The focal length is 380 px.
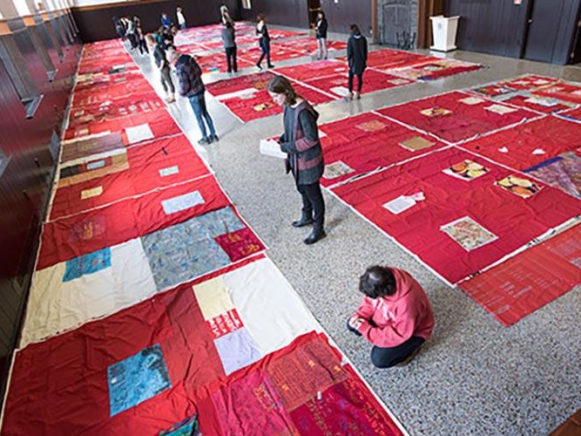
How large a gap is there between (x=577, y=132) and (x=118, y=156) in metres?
6.30

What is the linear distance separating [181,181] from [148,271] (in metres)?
1.68

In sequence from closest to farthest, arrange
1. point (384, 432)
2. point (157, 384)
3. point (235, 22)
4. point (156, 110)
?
point (384, 432) < point (157, 384) < point (156, 110) < point (235, 22)

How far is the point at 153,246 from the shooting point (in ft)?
11.8

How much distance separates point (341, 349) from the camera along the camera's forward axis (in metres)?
2.42

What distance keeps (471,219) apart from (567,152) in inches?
78.9

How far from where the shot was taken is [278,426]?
79.9 inches

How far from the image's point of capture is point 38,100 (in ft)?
18.9

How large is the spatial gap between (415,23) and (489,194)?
824 cm

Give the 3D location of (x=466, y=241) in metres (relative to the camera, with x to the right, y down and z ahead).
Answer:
(1.49, 0.20, 3.18)

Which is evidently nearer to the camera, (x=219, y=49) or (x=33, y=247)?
(x=33, y=247)

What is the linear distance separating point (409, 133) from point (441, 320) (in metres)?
3.38

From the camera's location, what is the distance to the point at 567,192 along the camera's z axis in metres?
3.66

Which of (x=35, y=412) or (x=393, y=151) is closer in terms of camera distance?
(x=35, y=412)

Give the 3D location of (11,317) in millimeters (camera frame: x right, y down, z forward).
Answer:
(-2086, 747, 2834)

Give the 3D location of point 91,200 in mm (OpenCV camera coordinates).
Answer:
(-2385, -203, 4520)

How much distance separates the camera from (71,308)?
9.86 ft

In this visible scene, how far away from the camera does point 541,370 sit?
218 centimetres

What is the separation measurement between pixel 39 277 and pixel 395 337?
312cm

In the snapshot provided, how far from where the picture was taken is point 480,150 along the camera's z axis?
15.1 ft

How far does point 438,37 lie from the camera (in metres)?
9.69

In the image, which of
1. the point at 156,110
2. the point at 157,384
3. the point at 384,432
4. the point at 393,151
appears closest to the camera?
the point at 384,432
